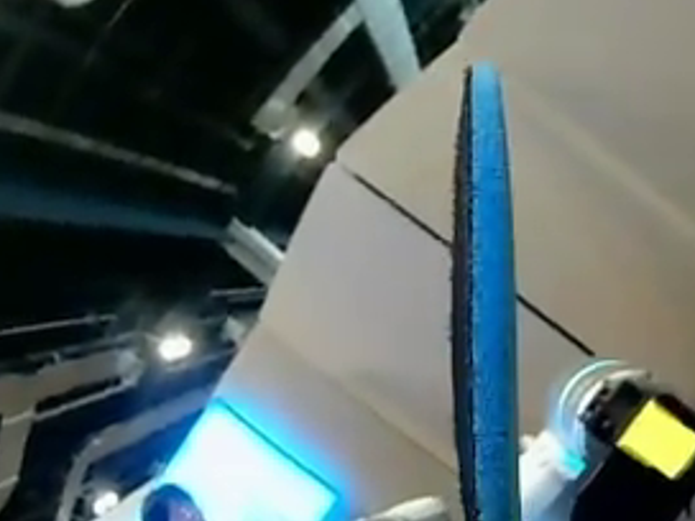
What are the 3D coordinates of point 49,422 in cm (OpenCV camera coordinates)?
(-324.0, 147.5, 485.8)

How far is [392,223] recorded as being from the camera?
1.795m

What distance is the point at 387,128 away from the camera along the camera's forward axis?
184.7 cm

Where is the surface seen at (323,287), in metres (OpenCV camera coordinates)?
(-0.092, 0.098, 2.033)

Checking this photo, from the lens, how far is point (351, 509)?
203.2cm

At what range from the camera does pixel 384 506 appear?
6.656 feet

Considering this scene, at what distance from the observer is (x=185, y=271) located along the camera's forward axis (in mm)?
6030

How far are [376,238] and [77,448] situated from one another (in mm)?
5246

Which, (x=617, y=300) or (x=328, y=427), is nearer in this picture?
(x=617, y=300)

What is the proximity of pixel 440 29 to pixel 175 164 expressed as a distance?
313.7 cm

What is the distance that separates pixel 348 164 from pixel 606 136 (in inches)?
36.77

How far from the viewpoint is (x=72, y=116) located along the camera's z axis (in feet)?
12.918

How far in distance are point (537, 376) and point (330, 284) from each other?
0.822 meters

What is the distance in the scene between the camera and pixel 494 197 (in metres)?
0.094

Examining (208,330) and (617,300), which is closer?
(617,300)

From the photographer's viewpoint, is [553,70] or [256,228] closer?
[553,70]

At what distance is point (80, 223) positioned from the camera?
4.470 metres

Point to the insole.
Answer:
[486,453]
